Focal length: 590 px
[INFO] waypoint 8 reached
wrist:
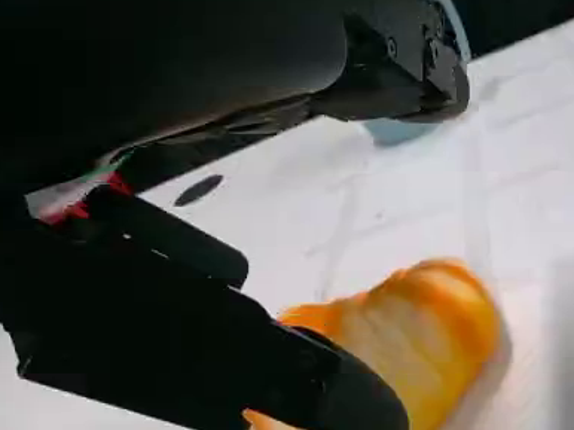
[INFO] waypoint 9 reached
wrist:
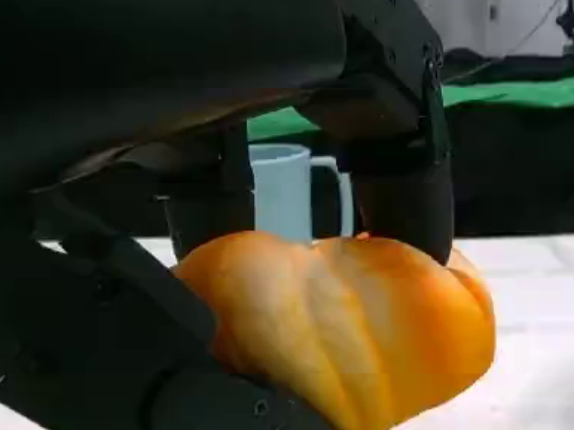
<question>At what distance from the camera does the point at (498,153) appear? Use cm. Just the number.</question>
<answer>74.0</answer>
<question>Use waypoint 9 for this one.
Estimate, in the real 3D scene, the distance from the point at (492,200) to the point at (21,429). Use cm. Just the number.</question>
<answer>62.7</answer>
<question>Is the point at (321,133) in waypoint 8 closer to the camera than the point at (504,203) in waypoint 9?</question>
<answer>Yes</answer>
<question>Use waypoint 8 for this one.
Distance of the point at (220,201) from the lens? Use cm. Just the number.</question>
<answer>56.4</answer>
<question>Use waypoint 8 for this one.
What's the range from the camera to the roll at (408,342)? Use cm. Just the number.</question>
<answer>20.0</answer>
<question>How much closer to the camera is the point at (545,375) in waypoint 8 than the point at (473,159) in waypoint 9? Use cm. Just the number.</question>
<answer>54.4</answer>
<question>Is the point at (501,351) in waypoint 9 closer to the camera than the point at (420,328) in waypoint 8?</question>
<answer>No</answer>
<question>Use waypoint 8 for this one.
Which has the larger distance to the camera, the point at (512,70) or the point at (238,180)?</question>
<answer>point at (238,180)</answer>
